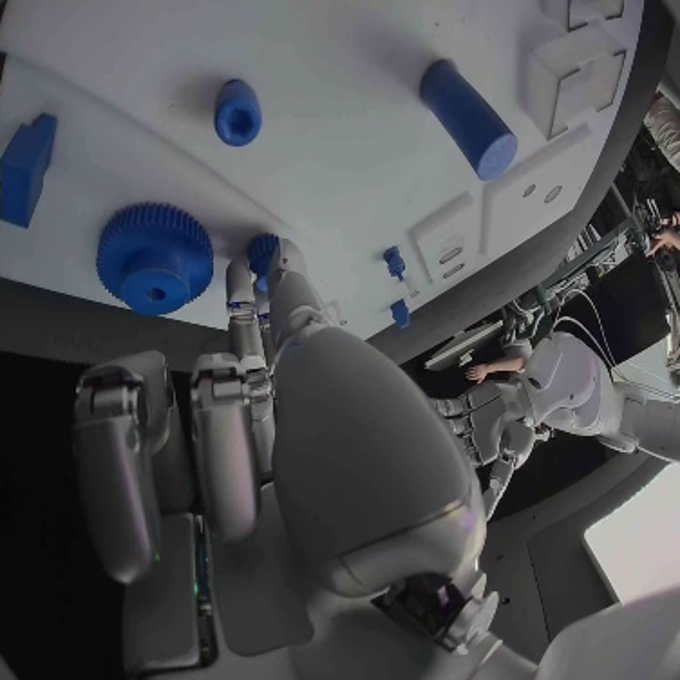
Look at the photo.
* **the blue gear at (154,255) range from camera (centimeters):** 8.9
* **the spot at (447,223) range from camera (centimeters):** 16.3
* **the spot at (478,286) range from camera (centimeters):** 36.3
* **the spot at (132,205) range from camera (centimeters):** 7.6
